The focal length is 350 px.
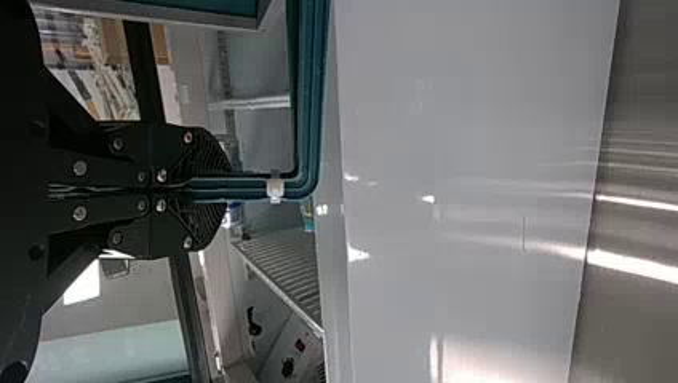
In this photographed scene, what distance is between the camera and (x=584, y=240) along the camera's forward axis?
20.05 inches

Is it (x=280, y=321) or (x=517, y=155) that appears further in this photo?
(x=280, y=321)

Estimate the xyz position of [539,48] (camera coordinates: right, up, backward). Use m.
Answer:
(0.202, 0.143, -0.346)

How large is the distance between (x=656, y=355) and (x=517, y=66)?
47.7cm

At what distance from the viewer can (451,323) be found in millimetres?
352

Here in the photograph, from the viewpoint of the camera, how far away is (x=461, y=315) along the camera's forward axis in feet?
1.180

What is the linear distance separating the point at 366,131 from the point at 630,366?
1.923 feet

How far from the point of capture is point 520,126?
1.158 ft

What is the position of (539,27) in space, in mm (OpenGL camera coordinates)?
(198, 160, -339)

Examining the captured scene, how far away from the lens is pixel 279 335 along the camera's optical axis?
32.13 inches

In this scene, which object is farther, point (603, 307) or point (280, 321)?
point (280, 321)

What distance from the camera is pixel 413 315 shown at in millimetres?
315

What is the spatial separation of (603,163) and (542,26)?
0.815ft

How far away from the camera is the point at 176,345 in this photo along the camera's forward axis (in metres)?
0.789

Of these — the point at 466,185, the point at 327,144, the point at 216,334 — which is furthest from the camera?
the point at 216,334

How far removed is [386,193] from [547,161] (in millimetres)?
249

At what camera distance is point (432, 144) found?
11.15 inches

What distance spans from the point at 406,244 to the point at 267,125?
530 mm

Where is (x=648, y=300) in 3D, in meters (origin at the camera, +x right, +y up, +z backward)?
(0.429, -0.155, -0.478)

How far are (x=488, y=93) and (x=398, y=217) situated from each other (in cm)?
14.5

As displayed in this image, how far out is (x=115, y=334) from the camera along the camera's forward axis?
2.460 ft

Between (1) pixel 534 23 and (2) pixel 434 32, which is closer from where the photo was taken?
(2) pixel 434 32

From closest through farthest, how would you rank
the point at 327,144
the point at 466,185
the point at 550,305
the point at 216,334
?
1. the point at 327,144
2. the point at 466,185
3. the point at 550,305
4. the point at 216,334
